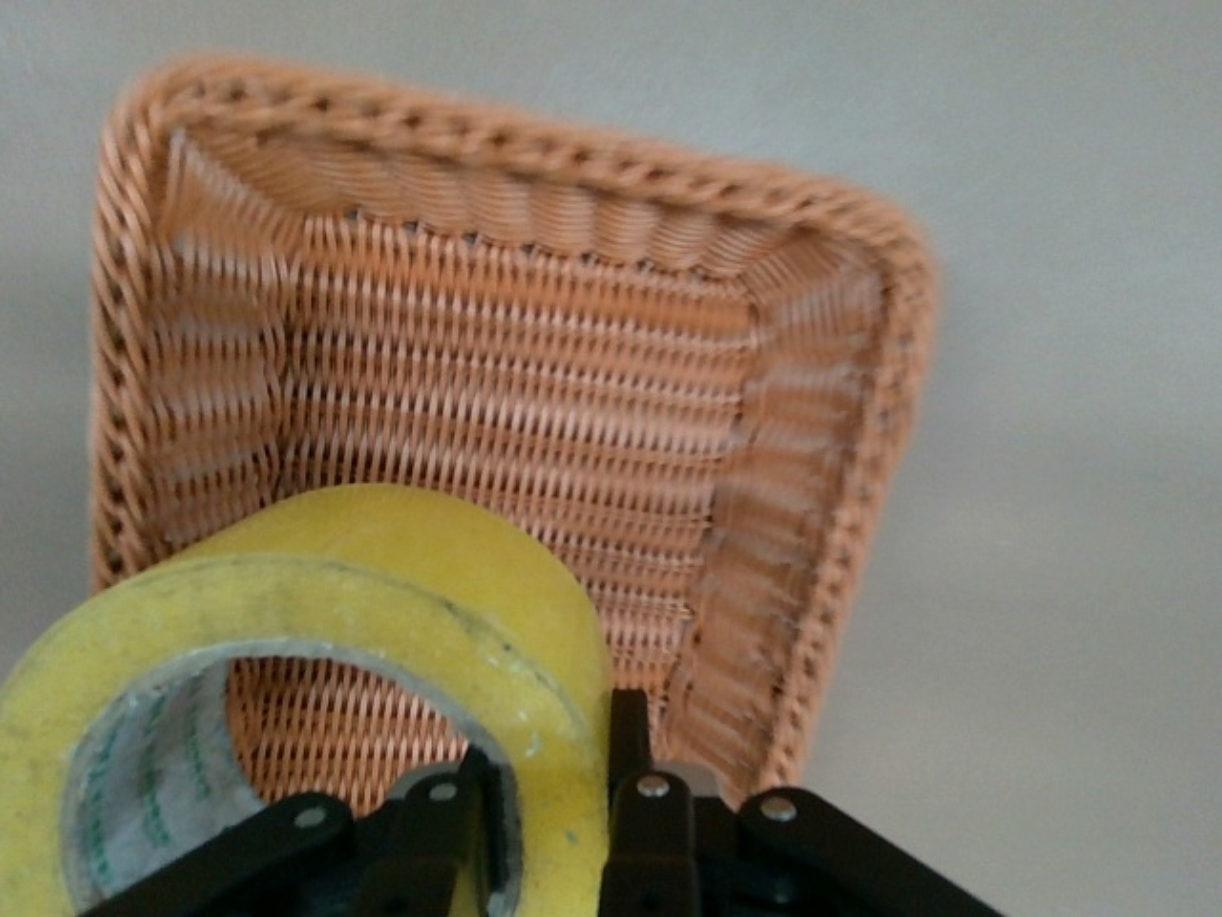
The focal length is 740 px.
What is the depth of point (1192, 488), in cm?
32.2
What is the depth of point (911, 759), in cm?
34.4
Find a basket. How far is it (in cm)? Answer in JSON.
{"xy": [646, 348], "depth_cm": 27.7}
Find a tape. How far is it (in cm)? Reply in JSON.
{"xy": [405, 583], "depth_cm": 11.3}
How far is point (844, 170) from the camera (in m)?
0.271
